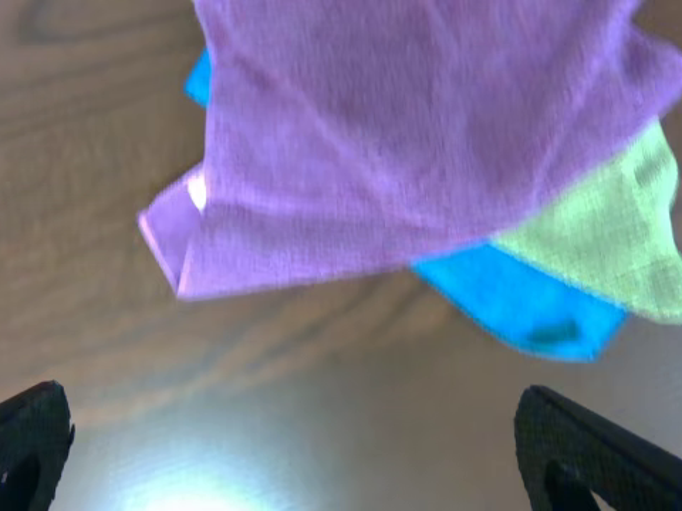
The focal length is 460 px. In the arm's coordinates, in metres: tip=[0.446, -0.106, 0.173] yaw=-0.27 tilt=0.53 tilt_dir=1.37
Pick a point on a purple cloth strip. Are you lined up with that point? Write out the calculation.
Purple cloth strip: at (412, 115)
Where the gripper would land: (299, 342)
Error right in the image ≈ 0.064 m
Error up in the image ≈ 0.129 m
Image right, in the arm's axes = (cos(yaw), sin(yaw)) = (cos(-0.27), sin(-0.27)) = (0.964, -0.267)
Image up, in the arm's axes = (-sin(yaw), cos(yaw)) = (0.267, 0.964)
Move = error right × image right + error up × image up = 0.064 × (0.964, -0.267) + 0.129 × (0.267, 0.964) = (0.096, 0.107) m
Goal = tip + move = (0.446, -0.106) + (0.096, 0.107) = (0.542, 0.001) m
Distance to move = √(0.096² + 0.107²) = 0.144 m
Lined up (within 0.02 m)? 0.144 ≥ 0.02, so no
